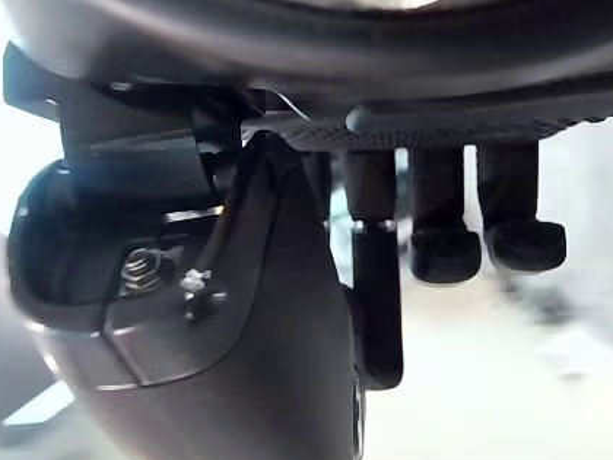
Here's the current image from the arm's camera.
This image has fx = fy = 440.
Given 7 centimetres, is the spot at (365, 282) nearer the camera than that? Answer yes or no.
No.
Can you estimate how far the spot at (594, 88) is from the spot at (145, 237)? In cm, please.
6.7 centimetres.
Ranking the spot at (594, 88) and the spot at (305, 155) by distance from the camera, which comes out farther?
The spot at (305, 155).
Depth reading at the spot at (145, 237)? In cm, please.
6.3 centimetres.
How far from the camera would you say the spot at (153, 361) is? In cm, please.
5.6 centimetres.
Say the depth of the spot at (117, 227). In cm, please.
6.6 centimetres.
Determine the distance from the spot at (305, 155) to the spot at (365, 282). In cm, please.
4.4 centimetres.
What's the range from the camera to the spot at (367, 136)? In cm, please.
8.3 centimetres.
